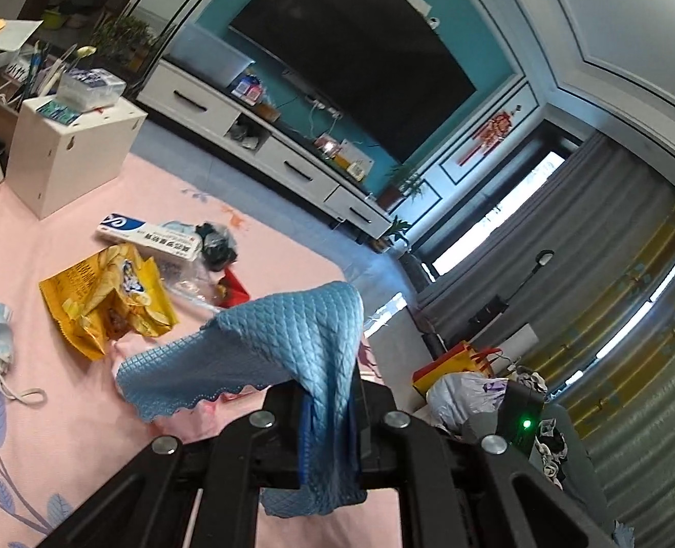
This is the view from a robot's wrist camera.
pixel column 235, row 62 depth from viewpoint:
1.46 m
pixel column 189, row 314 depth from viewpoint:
0.36 m
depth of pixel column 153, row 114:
1.46 m
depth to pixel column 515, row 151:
2.69 m
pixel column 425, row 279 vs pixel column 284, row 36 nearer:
pixel column 284, row 36
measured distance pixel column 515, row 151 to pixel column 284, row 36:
2.44 m
